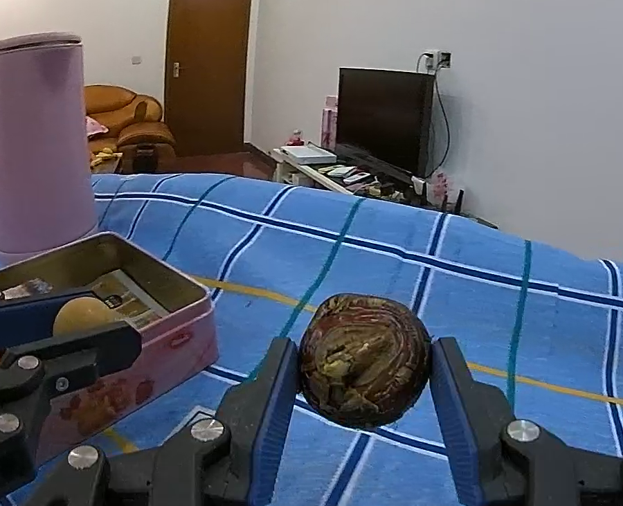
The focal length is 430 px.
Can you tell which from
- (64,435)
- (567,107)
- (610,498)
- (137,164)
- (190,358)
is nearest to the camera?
(610,498)

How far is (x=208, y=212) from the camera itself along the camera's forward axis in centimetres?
40.6

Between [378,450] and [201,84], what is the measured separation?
14.366 ft

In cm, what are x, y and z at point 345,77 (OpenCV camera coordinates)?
(16.8, -93.7, 213.2)

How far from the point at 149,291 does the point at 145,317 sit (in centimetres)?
2.8

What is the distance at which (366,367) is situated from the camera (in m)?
0.109

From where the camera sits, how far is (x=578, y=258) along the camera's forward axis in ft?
0.970

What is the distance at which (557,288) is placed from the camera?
0.920 feet

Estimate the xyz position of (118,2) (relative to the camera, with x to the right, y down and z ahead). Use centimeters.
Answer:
(-199.1, -241.6, 335.6)

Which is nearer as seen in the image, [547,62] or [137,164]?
[547,62]

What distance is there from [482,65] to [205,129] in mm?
3334

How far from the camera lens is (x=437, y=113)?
5.694 feet

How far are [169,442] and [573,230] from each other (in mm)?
1426

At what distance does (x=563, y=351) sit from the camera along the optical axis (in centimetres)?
25.8

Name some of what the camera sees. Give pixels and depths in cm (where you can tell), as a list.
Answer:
- cloth [425,489]: 17.8 cm
- tin [179,309]
- dark brown wrinkled fruit [365,359]: 10.9 cm

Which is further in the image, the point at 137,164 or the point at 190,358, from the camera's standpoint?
the point at 137,164

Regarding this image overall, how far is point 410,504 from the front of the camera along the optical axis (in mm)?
169

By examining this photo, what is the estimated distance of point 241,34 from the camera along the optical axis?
13.003 feet
